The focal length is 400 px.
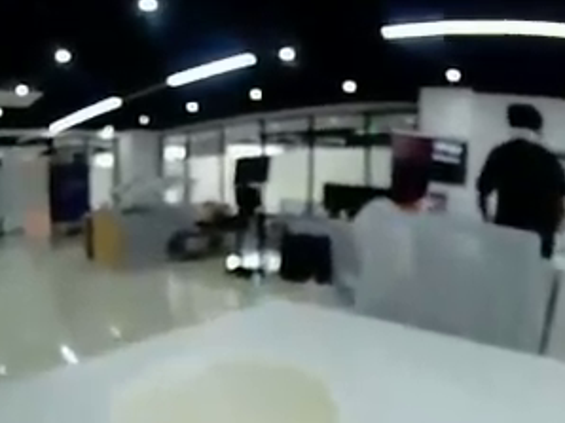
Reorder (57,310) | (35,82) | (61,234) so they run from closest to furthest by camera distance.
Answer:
(57,310)
(35,82)
(61,234)

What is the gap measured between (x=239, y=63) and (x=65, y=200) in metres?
3.33

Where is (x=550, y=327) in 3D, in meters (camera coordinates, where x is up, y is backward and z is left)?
(-0.604, -2.036, -1.710)

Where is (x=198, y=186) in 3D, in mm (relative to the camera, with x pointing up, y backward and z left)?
(376, -5812, 1218)

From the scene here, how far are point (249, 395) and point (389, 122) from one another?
577.9 cm

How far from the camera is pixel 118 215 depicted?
16.470ft

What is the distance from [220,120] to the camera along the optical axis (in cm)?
591.5

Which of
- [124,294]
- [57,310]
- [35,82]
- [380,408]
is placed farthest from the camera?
[35,82]

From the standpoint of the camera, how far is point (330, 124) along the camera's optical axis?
5.82 meters

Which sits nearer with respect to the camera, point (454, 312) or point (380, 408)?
point (380, 408)

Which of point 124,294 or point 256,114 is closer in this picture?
point 124,294

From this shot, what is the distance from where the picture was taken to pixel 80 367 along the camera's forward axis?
584mm

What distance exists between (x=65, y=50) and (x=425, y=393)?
436.8 cm

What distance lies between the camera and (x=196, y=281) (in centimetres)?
465.3

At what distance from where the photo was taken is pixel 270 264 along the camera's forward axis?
5180mm

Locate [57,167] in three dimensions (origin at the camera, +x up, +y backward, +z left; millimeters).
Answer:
(781, -5343, 3294)

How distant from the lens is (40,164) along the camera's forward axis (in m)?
5.31

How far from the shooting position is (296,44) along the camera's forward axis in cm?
424.3

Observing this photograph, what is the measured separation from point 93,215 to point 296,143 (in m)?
3.10

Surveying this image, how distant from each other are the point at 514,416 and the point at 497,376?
149mm

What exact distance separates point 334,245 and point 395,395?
365.4 centimetres

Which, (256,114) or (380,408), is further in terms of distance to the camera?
(256,114)

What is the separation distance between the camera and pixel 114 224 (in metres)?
5.06
